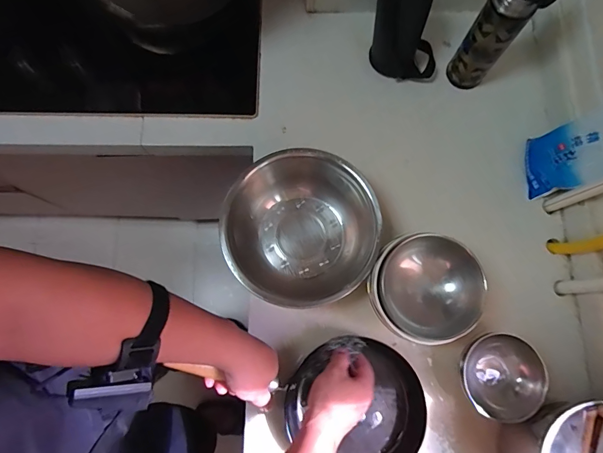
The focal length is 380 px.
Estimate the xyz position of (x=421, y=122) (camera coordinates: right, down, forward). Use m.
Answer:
(0.226, -0.195, 0.711)

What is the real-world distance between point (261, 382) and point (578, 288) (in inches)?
20.18

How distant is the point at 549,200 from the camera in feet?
2.111

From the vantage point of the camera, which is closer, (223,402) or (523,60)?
(523,60)

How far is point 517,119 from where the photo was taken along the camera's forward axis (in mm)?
668

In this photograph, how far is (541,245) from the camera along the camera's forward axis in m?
0.642

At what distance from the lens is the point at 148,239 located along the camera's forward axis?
4.635 feet

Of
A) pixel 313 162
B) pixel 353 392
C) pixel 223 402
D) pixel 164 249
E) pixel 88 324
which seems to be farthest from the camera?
pixel 164 249

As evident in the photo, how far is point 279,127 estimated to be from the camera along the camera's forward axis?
66.8 centimetres

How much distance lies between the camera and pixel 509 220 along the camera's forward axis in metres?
0.670

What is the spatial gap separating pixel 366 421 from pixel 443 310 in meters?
0.216

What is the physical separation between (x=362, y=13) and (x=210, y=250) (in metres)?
1.031

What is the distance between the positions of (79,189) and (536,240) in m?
1.139

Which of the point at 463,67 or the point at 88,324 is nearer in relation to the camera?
the point at 88,324

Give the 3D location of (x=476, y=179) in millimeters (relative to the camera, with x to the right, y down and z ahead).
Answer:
(323, -87, 693)

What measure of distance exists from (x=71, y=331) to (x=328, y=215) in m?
0.424

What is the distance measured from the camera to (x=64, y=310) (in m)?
0.291

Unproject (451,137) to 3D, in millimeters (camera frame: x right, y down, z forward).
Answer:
(279, -166, 700)

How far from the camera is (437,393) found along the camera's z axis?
595 mm

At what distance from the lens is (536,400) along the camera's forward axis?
0.526 metres

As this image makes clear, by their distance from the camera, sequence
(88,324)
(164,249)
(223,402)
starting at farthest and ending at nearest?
(164,249)
(223,402)
(88,324)

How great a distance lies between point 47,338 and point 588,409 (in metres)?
0.595

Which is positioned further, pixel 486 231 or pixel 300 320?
pixel 486 231
